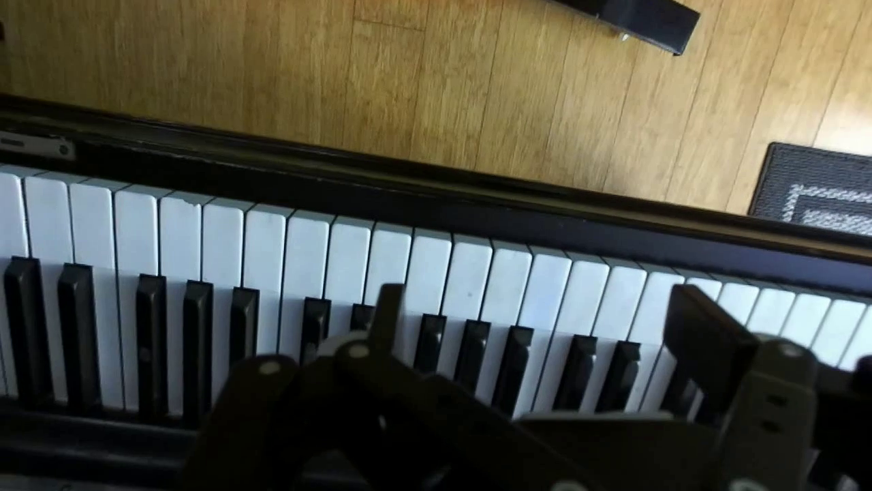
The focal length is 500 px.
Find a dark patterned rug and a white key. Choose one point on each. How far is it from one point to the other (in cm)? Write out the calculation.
Dark patterned rug: at (813, 191), depth ≈ 105.5 cm
White key: at (307, 239), depth ≈ 28.4 cm
Difference across the image ≈ 87.0 cm
Depth difference = 105.5 - 28.4 = 77.1 cm
Total distance = √(difference across the image² + depth difference²) = √(87.0² + 77.1²) = 116.2 cm
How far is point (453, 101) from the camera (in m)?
0.98
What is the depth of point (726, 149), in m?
1.02
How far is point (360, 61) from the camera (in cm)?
95.6
